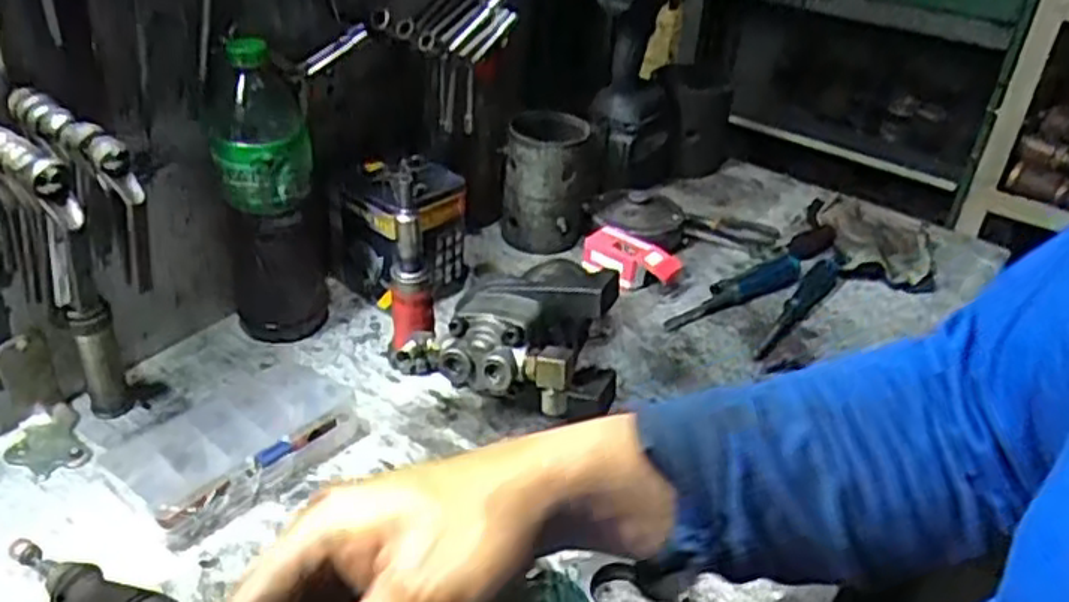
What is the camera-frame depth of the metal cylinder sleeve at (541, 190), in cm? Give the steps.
Opposite edges: (550, 110), (541, 254)
True span across the line of sight: about 16.1 cm
Span in pixels = sqrt((550 - 541)^2 + (254 - 110)^2) = 144 px
Focal length: about 850 px
Distance from the camera = focal length * true span / span in pixels = 850 * 16.1 / 144 = 95.0 cm
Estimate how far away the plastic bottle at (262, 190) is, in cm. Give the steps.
Opposite edges: (243, 36), (292, 341)
True span across the line of sight: about 26.8 cm
Span in pixels = sqrt((292 - 243)^2 + (341 - 36)^2) = 309 px
Distance from the camera = focal length * true span / span in pixels = 850 * 26.8 / 309 = 73.7 cm
